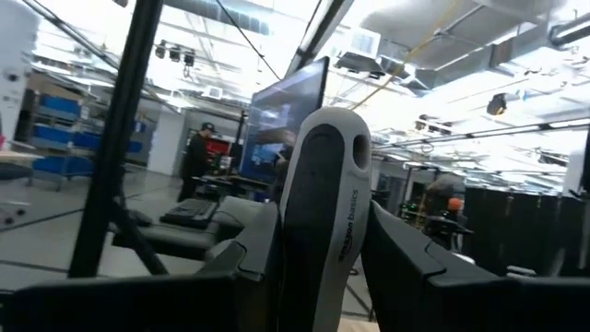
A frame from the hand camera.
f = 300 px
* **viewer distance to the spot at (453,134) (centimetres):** 495.9
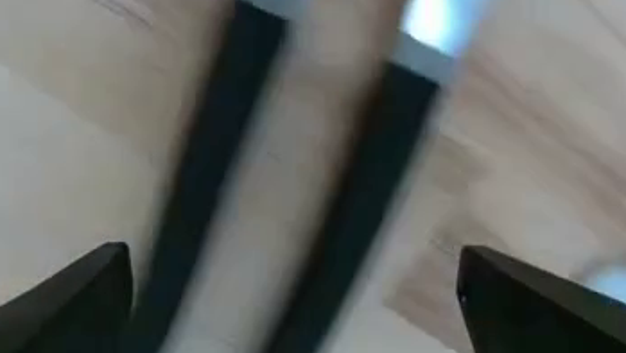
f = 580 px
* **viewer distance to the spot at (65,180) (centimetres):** 11.5
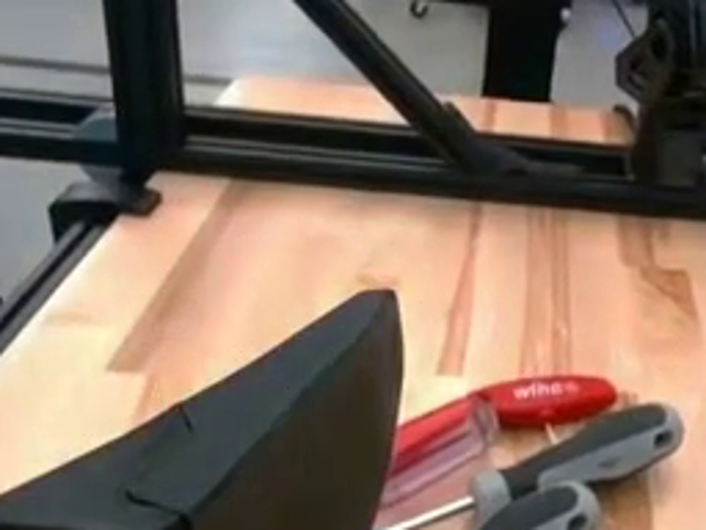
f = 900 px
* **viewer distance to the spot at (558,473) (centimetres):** 38.1
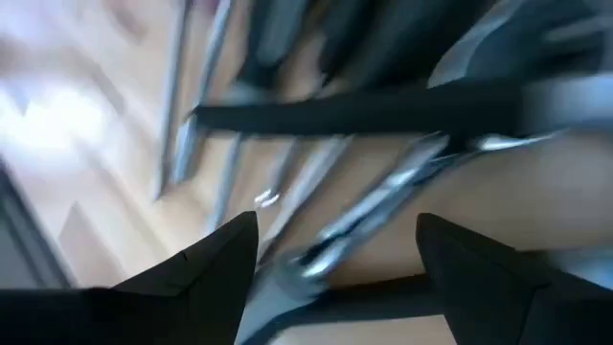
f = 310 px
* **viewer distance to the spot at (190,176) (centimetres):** 16.3
